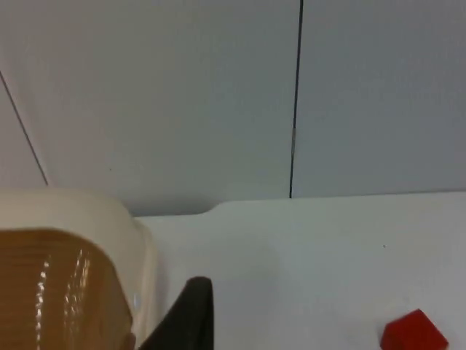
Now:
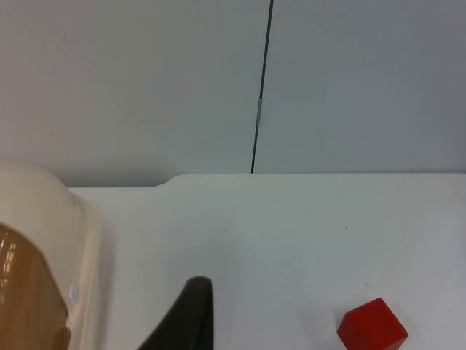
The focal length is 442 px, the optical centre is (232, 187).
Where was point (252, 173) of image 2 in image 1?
[290, 198]
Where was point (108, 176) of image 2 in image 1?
[158, 207]
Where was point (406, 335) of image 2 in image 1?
[446, 343]
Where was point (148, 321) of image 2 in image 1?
hidden
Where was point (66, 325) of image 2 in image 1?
[131, 330]
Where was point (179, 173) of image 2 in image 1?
[222, 201]
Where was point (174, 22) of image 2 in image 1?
[215, 65]
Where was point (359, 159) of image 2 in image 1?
[392, 181]
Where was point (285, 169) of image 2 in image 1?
[321, 193]
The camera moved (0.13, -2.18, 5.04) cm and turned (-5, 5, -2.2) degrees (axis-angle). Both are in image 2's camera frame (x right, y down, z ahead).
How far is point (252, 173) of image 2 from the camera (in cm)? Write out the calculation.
In image 1: (290, 198)
Lens distortion: small
Without the rotation = (290, 198) rotated by (5, -5, 2.2) degrees = (251, 161)
Parallax in y = 161 − 173 = -12 px
Pixels from centre = 161 − 187 = -26 px
Depth = (focal length × move down − pixels from centre × move ahead) / parallax = (442 × (-2.18) − (-26) × 5.04) / (-12) = (-963.56 − (-131.04)) / (-12) = -832.52 / (-12) = 69.4 cm
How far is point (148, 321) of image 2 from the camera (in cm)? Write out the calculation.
In image 1: hidden, so can't triangulate
Depth ≈ 52.2 cm
